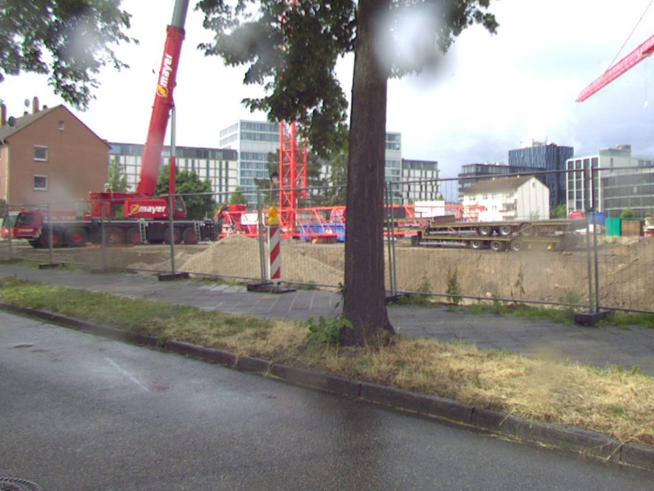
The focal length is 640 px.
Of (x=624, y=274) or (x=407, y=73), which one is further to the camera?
(x=624, y=274)

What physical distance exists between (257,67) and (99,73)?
10311 mm

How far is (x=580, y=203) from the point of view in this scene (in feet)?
26.6

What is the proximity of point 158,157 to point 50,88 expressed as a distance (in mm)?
33605

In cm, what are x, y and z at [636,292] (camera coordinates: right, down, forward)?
(1410, 206, 2828)

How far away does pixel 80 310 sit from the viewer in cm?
1051

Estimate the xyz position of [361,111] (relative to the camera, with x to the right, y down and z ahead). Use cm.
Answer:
(36, -134, 649)

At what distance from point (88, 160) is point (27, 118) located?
9551mm

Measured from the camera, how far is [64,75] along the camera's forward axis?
16864 mm

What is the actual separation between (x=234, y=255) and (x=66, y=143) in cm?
3682

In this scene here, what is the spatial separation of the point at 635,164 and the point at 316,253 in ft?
126

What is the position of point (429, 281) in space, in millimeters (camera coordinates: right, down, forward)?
(1681, 569, 10391)

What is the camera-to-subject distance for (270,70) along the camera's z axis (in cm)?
854

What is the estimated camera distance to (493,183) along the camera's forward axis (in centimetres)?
905

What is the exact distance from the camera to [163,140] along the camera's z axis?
2032 inches

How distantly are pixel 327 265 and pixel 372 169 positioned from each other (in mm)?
37230

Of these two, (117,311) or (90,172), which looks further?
(90,172)

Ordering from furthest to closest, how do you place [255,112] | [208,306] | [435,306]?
[208,306] > [435,306] > [255,112]

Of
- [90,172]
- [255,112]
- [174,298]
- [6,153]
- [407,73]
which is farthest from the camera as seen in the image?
[90,172]

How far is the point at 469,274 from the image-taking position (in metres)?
36.5

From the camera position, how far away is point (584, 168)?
8.10 meters

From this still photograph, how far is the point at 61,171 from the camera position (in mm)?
64069

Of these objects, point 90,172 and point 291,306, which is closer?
point 291,306
